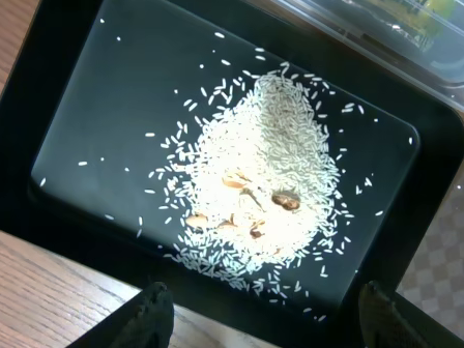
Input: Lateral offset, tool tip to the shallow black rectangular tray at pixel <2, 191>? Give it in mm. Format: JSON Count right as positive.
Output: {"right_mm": -171}
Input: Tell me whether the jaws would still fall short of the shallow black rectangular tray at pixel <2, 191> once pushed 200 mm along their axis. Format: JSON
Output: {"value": false}
